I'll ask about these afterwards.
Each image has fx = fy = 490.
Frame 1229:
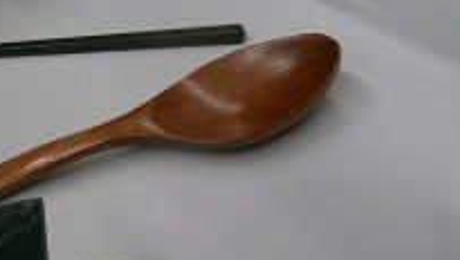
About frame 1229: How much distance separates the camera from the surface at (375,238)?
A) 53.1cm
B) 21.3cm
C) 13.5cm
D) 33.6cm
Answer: C)
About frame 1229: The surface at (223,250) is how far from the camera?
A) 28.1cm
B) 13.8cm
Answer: B)
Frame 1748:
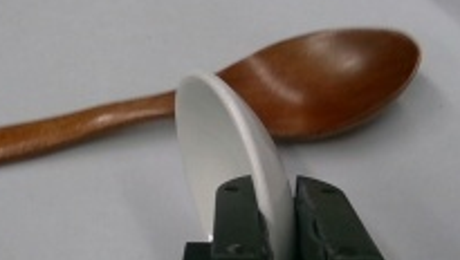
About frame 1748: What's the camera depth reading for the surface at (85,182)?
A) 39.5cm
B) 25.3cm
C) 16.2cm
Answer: C)
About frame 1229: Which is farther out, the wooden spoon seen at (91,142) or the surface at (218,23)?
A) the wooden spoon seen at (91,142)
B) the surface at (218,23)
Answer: B)
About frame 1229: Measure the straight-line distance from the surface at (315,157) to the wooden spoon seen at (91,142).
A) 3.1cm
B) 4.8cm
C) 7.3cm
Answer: C)
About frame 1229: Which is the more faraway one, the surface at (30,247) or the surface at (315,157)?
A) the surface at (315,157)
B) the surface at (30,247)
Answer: A)
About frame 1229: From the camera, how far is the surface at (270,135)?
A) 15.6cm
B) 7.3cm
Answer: A)
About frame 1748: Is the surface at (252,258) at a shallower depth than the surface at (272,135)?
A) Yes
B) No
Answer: A)
